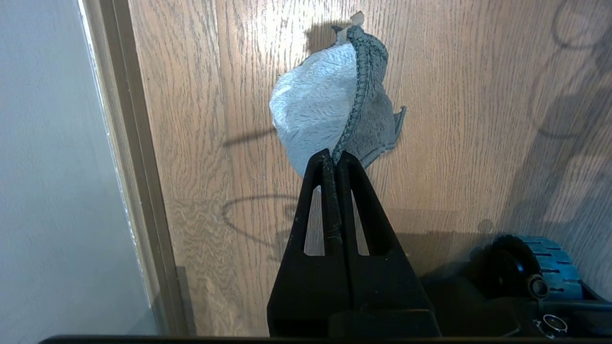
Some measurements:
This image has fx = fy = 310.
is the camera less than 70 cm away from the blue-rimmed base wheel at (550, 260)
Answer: Yes.
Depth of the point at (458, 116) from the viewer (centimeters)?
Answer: Approximately 47.1 cm.
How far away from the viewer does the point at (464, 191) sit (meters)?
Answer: Looks like 0.524 m.
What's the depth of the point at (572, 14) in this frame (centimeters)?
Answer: 40.8 cm, roughly.
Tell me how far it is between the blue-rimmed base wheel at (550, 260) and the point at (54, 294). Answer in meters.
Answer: 0.653 m
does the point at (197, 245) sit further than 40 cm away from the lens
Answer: Yes.
